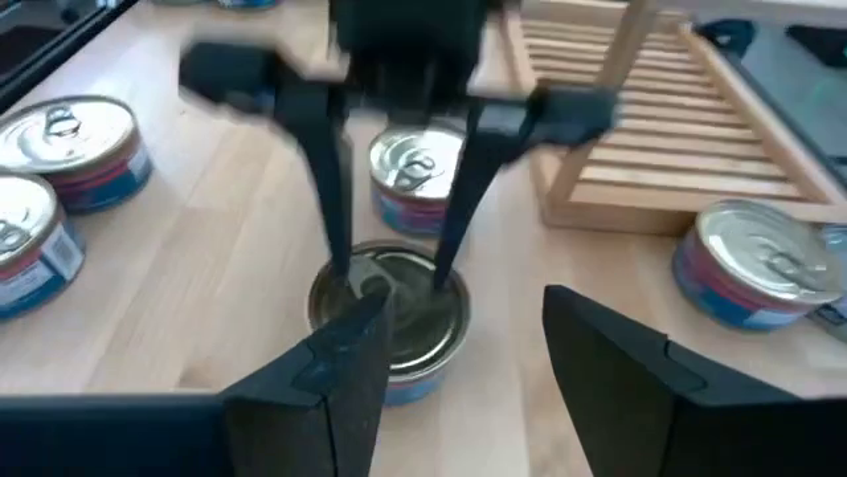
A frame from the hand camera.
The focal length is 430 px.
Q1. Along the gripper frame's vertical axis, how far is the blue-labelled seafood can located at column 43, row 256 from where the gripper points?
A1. down 4 centimeters

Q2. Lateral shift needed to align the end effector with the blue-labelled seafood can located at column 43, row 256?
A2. left 22 centimeters

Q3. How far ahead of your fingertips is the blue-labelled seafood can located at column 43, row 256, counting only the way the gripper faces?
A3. approximately 12 centimeters

